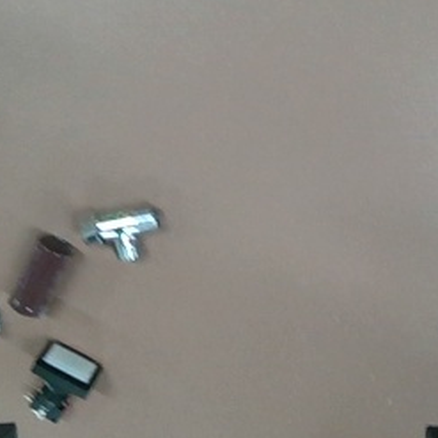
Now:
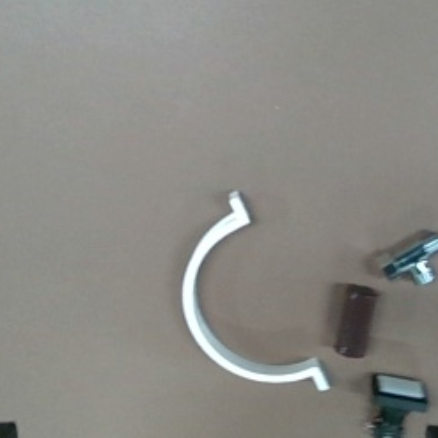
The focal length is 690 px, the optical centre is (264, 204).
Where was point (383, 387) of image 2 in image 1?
[49, 358]
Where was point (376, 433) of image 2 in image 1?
[33, 404]
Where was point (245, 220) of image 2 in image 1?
out of view
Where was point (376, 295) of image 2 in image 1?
[72, 255]
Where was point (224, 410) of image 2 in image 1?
out of view
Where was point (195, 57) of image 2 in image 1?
out of view
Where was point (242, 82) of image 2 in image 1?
out of view
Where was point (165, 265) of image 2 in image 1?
out of view
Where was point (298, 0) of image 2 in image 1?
out of view
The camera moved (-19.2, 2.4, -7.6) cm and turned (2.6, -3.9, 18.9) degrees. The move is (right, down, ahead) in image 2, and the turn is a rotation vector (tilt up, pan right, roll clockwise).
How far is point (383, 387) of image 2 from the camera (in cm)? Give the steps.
Match in image 1: (49, 358)
Lens distortion: small
Without the rotation = (49, 358) rotated by (-2.6, 3.9, -18.9) degrees = (162, 442)
Parallax in x = 162 − 383 = -221 px
Pixels from centre = 162 − 264 = -102 px
Depth = (focal length × move right − pixels from centre × move ahead) ÷ parallax = (690 × (-19.2) − (-102) × (-7.6)) ÷ (-221) = (-13248 − 775.2) ÷ (-221) = -14023.2 ÷ (-221) = 63.5 cm
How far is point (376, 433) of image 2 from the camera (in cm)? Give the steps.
Match in image 1: (33, 404)
Lens distortion: small
Without the rotation = (33, 404) rotated by (-2.6, 3.9, -18.9) degrees = (162, 491)
Parallax in x = 162 − 376 = -214 px
Pixels from centre = 162 − 264 = -102 px
Depth = (focal length × move right − pixels from centre × move ahead) ÷ parallax = (690 × (-19.2) − (-102) × (-7.6)) ÷ (-214) = (-13248 − 775.2) ÷ (-214) = -14023.2 ÷ (-214) = 65.5 cm
